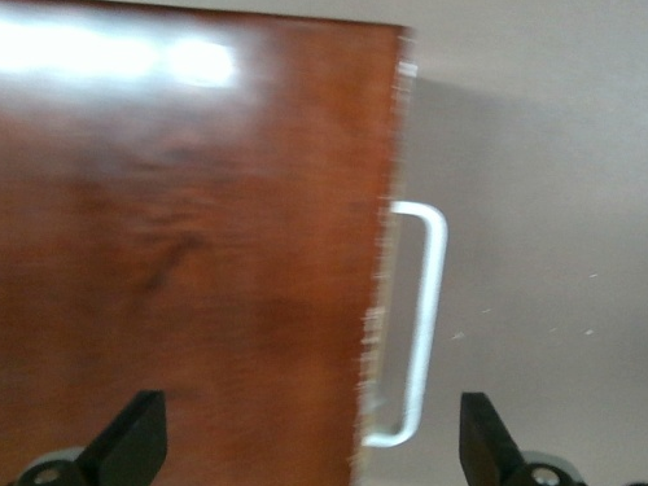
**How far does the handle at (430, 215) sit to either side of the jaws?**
right 0.090 metres

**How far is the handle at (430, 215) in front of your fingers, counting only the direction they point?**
0.302 metres

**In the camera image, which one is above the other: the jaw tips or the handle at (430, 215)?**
the handle at (430, 215)

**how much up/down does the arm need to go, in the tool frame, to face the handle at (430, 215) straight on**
up 0.048 metres

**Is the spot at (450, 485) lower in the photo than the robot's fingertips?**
yes

